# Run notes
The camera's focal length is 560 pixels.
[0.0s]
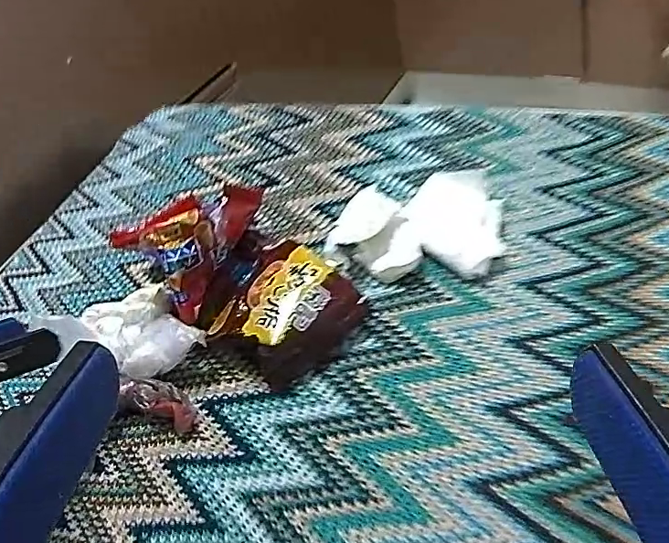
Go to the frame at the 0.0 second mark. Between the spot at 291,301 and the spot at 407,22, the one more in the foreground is the spot at 291,301.
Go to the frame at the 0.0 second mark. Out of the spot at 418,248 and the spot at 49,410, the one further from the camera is the spot at 418,248.
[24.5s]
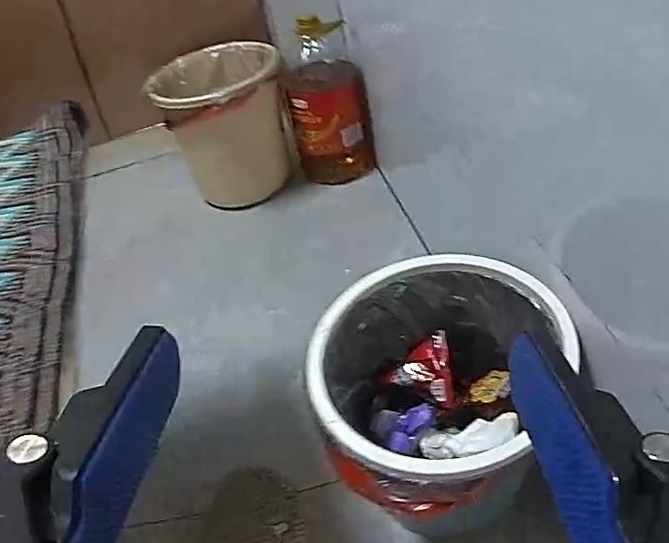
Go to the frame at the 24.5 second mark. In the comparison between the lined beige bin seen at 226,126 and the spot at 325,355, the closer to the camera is the spot at 325,355.
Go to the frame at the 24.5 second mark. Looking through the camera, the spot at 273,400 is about 0.813 meters away.
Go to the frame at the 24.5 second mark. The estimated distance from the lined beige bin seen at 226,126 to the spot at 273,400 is 0.514 meters.
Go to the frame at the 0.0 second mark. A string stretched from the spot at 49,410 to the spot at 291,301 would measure 0.213 meters.
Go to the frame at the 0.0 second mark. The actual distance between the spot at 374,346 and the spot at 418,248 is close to 0.067 meters.
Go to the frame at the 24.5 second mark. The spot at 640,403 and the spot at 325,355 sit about 0.289 meters from each other.
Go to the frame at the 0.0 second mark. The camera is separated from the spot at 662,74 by 1.027 meters.
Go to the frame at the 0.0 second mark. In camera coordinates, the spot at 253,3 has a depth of 0.791 meters.
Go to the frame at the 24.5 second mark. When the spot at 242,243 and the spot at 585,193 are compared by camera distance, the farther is the spot at 242,243.
